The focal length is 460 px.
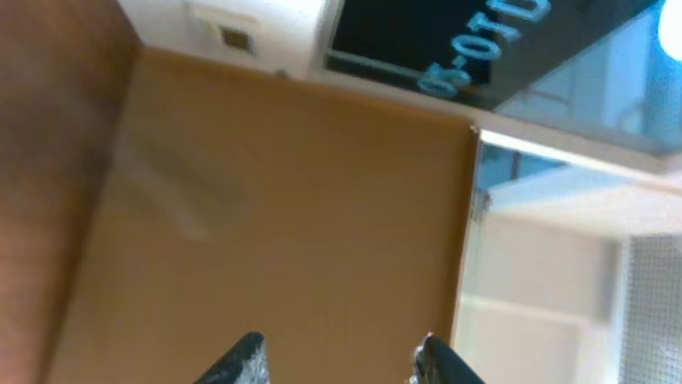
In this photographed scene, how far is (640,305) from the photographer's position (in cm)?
188.2

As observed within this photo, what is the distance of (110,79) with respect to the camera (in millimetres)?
884

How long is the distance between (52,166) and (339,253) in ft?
1.82

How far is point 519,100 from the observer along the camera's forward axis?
1036mm

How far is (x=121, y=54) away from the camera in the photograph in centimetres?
91.2

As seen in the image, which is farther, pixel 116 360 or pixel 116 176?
pixel 116 176

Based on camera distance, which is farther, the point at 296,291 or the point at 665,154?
the point at 665,154

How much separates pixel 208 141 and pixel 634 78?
2.859 ft

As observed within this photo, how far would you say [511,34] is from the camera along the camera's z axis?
2.618 feet

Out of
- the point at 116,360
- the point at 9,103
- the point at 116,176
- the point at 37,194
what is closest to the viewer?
the point at 9,103

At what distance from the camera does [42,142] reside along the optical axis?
2.279ft

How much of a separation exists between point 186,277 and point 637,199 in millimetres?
1399

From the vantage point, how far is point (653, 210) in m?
1.55

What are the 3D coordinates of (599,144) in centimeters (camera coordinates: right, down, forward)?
(65.9, -12.1, 114.1)

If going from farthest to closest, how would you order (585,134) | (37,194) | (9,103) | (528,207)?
(528,207) > (585,134) > (37,194) > (9,103)

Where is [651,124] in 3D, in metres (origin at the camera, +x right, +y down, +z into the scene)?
(0.714, -0.155, 1.024)

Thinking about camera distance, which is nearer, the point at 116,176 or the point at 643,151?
the point at 116,176

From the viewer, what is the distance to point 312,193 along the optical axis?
1.01 m

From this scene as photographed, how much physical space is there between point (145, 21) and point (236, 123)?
265 mm

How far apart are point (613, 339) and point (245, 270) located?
1.85m

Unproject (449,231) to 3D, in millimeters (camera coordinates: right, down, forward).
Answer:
(247, 90, 1035)

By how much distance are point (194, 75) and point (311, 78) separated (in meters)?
0.26

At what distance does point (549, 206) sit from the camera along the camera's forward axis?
1791mm
